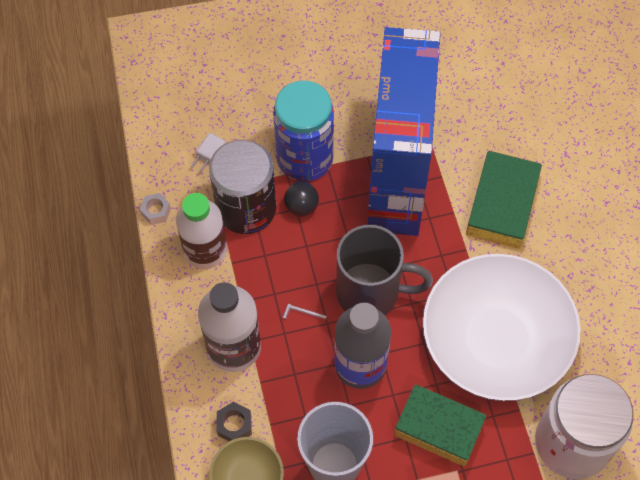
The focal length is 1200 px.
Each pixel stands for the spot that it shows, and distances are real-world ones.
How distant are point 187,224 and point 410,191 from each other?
0.837 ft

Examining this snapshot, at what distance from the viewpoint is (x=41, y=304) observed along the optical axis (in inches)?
82.23

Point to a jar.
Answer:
[304,130]

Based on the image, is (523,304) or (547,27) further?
(547,27)

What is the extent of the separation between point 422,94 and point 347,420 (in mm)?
362

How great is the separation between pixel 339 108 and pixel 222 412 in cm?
43.2

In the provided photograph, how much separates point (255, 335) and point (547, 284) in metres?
0.347

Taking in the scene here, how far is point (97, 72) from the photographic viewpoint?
2293 mm

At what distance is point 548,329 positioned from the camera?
139.3 cm

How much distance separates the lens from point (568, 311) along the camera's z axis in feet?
4.519

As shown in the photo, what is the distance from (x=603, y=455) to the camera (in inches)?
48.76

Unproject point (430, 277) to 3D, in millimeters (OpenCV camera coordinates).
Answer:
(125, 42, 1354)

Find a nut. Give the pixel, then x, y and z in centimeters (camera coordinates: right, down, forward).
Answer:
(229, 412), at (-10.2, 19.4, 134.9)

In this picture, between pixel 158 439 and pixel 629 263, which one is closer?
pixel 629 263

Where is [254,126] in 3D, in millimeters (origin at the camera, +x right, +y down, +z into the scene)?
(-83, -145, 1526)

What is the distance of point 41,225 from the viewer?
84.81 inches

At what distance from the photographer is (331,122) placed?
139.9 centimetres

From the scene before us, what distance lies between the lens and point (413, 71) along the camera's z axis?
131.7cm

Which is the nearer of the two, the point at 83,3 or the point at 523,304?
the point at 523,304
